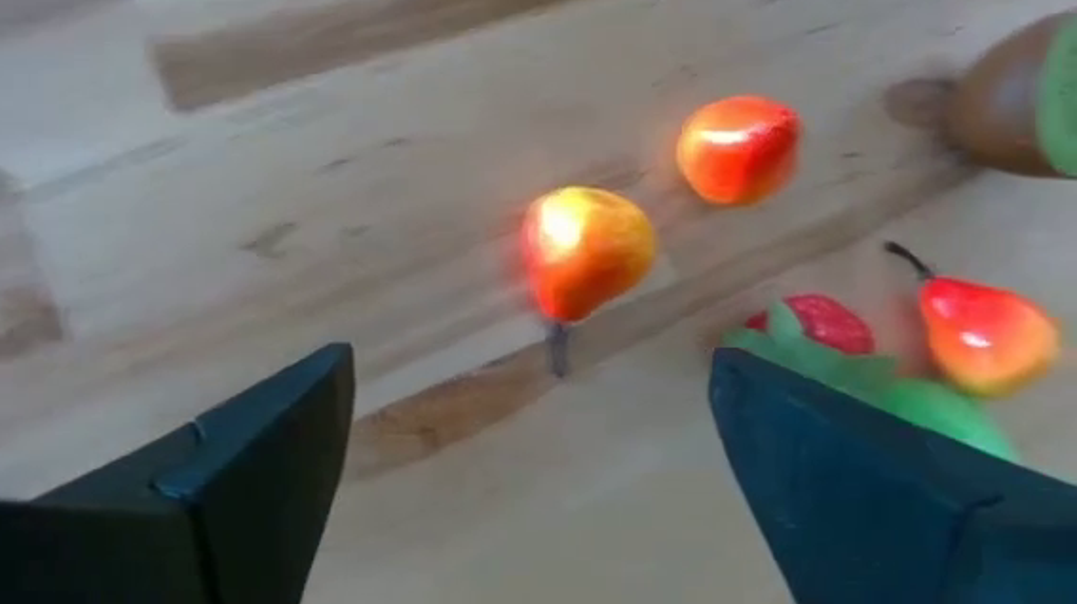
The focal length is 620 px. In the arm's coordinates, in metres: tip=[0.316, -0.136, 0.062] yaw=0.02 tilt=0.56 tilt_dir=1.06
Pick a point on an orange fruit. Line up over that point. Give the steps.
Orange fruit: pixel (585, 249)
Going straight down, the gripper lands at: (450, 367)
Offset right in the image ≈ 0.026 m
Offset up in the image ≈ 0.027 m
Image right, in the arm's axes = (cos(yaw), sin(yaw)) = (cos(0.02), sin(0.02)) = (1.000, 0.020)
Image up, in the arm's axes = (-sin(yaw), cos(yaw)) = (-0.020, 1.000)
Move = offset right * image right + offset up * image up = 0.026 * (1.000, 0.020) + 0.027 * (-0.020, 1.000) = (0.025, 0.028) m
New position = tip + move = (0.316, -0.136) + (0.025, 0.028) = (0.341, -0.108) m
Distance to move = sqrt(0.025^2 + 0.028^2) = 0.038 m
Lined up already (within 0.02 m)? 0.038 >= 0.02, so no
